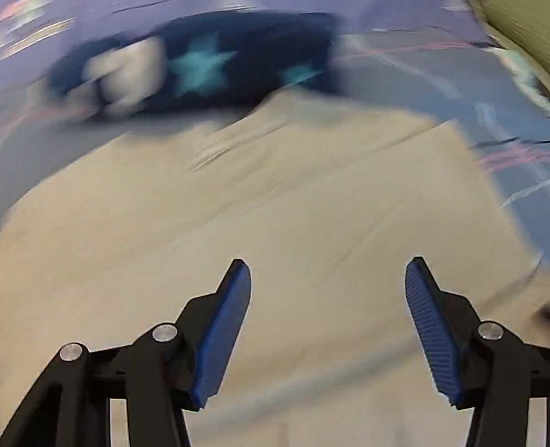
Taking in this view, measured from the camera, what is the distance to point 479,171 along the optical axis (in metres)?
0.28

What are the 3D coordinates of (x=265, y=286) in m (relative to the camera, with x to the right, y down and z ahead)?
(-0.007, 0.042, 0.224)

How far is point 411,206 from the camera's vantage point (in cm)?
25.9

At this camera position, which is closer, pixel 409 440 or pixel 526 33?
pixel 409 440

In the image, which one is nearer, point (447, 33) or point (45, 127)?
point (45, 127)

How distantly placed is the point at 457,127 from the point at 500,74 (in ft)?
1.07

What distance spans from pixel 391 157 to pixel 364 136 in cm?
3.5

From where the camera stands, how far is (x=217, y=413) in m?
0.18

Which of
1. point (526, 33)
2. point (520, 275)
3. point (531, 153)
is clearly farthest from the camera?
point (526, 33)

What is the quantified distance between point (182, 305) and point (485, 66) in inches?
23.99

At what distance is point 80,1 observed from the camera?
55.1cm

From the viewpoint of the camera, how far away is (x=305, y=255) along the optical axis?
0.778 feet

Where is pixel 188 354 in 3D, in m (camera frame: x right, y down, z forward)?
(-0.022, 0.032, 0.079)

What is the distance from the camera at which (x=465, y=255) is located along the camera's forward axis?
0.759ft

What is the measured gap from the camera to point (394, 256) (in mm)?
234

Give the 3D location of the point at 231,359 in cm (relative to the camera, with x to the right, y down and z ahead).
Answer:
(-2.9, 8.3, 19.6)

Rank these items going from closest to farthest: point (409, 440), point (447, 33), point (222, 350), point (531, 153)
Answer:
1. point (222, 350)
2. point (409, 440)
3. point (531, 153)
4. point (447, 33)

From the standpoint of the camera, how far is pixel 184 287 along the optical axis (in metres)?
0.22

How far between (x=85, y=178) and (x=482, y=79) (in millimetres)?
557

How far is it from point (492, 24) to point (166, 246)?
3.903ft

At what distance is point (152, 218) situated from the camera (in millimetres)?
253

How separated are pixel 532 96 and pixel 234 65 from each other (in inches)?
22.25

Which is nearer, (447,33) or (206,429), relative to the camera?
(206,429)
